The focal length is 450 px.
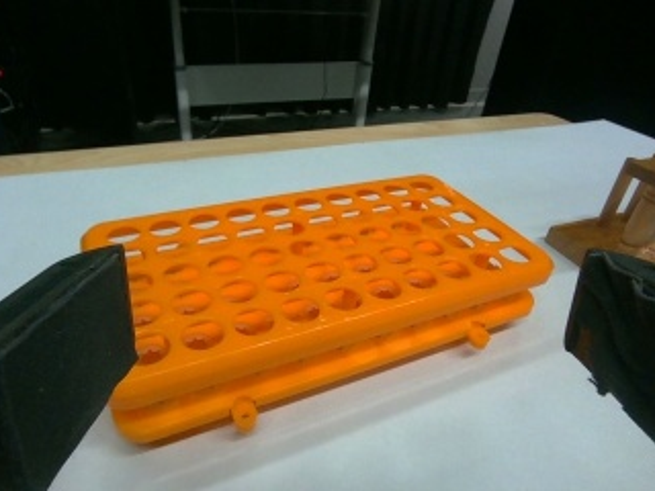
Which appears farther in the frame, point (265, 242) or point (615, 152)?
point (615, 152)

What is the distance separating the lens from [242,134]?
2080mm

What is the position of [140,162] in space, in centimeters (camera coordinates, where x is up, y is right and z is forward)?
(8.7, -19.7, 45.9)

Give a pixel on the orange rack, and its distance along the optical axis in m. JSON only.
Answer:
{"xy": [314, 297], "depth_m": 0.213}

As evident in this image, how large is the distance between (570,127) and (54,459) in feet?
2.296

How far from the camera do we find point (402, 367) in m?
0.245

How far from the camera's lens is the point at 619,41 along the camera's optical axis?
115.7 centimetres

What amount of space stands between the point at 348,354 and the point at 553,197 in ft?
1.050

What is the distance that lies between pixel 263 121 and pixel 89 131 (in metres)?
0.819

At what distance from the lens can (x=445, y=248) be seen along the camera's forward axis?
0.259 meters

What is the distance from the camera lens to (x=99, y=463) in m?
0.183

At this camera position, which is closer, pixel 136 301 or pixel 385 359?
pixel 136 301

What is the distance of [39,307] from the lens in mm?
63

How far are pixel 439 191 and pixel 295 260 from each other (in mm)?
136

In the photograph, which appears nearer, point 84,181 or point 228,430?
point 228,430

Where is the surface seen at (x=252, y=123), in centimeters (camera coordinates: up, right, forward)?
(60.4, -37.2, 219.0)

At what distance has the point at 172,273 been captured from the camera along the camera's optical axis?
0.738ft

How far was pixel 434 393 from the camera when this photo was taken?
0.761 feet
